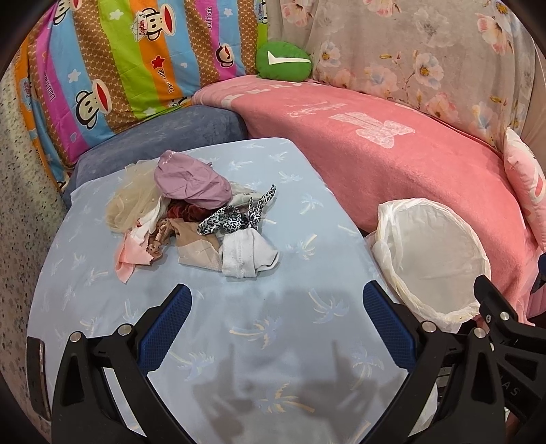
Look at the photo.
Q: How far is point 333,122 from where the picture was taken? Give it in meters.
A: 0.517 meters.
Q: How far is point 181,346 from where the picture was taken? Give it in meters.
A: 0.189 meters.
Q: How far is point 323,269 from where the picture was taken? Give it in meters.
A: 0.263 meters.
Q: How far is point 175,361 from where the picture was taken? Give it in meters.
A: 0.175 meters.
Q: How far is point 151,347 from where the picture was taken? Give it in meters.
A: 0.062 meters.
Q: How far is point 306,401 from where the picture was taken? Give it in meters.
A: 0.152 meters.
